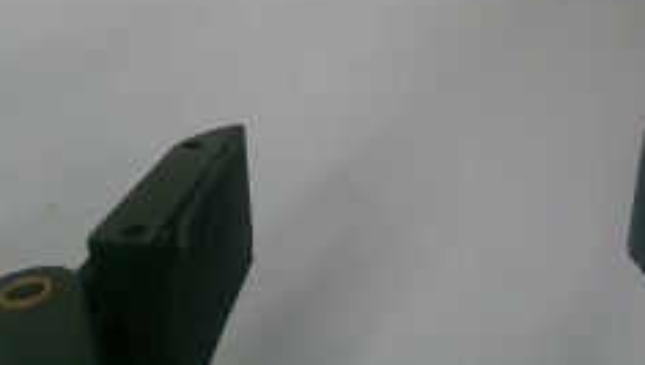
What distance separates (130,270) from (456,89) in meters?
0.14

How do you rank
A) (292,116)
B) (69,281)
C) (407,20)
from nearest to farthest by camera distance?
(69,281) < (292,116) < (407,20)

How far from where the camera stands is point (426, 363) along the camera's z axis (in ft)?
0.49

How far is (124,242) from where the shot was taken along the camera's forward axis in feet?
0.23

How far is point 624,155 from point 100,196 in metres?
0.16

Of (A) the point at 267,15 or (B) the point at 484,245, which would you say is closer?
(B) the point at 484,245

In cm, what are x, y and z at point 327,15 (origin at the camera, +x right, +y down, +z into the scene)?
(0.2, -5.5, 19.4)

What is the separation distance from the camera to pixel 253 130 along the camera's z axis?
0.17m

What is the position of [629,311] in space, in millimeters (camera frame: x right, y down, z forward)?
(89, 37, 165)

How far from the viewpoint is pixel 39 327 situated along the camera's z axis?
0.06 meters

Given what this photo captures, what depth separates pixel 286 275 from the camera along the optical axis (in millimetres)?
152

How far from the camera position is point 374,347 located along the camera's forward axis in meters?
0.15

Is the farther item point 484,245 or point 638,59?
point 638,59

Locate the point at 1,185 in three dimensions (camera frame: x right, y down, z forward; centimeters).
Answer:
(-7.7, 0.0, 15.0)

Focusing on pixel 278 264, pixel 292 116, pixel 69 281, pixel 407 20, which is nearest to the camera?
pixel 69 281

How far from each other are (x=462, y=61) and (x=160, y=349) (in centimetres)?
15.1

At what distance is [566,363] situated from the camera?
15.4 cm

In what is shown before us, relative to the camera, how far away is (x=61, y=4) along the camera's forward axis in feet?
0.58

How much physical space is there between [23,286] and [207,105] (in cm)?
10.4

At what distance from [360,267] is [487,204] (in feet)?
0.14

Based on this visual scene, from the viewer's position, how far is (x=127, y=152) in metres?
0.16

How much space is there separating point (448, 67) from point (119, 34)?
0.334 feet
